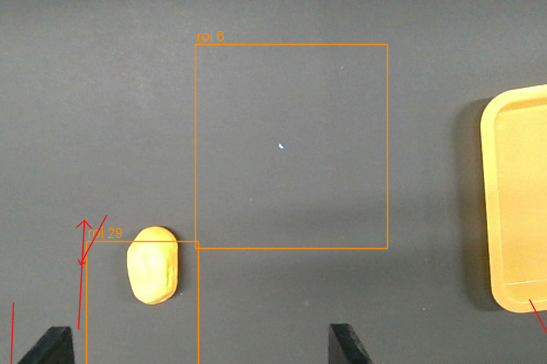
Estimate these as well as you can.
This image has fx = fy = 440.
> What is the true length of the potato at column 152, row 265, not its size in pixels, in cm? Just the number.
9.3
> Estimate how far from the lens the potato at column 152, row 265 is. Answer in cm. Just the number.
50.0
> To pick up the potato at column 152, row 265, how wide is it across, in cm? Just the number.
6.1
